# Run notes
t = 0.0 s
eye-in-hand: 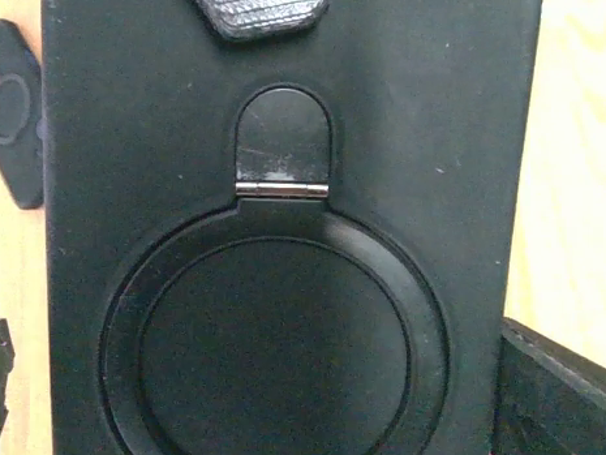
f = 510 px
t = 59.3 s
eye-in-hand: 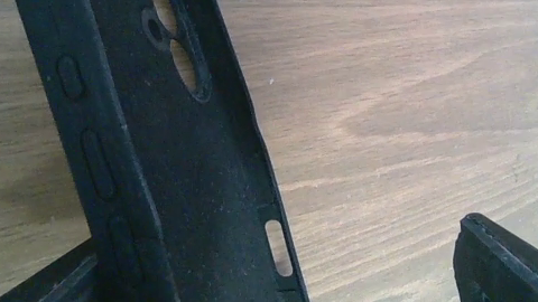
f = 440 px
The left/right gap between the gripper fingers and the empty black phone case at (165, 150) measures 1.1 inches to the left.
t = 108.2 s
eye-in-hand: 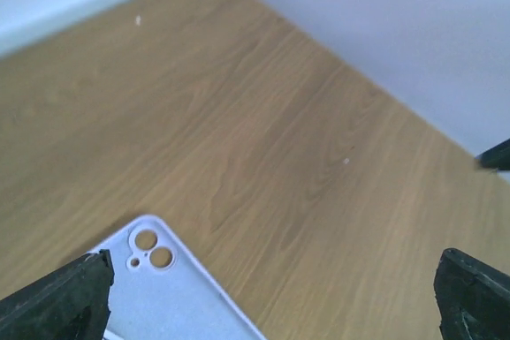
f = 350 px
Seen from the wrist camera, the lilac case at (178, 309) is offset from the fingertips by 2.6 inches to the left.
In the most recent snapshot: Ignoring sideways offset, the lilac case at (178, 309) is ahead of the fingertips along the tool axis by 3.9 inches.
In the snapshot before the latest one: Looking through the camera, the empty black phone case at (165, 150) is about 3.6 inches away.
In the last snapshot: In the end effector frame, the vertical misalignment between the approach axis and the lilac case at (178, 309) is 5.3 inches down.
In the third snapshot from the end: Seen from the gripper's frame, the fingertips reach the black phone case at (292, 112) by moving 0.3 inches to the right, 1.8 inches up and 0.1 inches forward.
